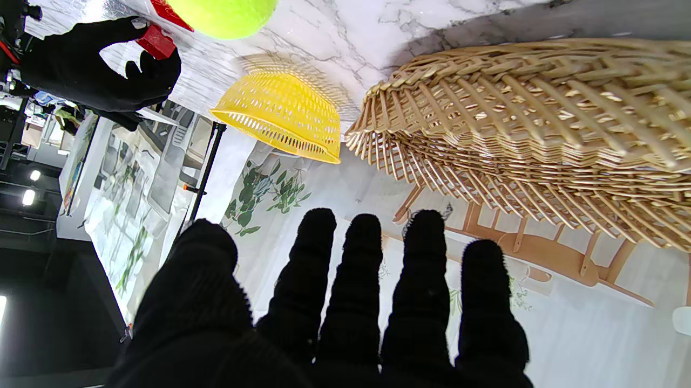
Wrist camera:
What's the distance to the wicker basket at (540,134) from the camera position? 13.5 centimetres
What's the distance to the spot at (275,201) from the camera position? 101.0 centimetres
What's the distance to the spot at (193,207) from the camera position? 127.3 centimetres
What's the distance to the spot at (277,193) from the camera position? 102.2 centimetres
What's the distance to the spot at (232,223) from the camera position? 110.2 centimetres
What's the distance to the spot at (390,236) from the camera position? 75.4 centimetres
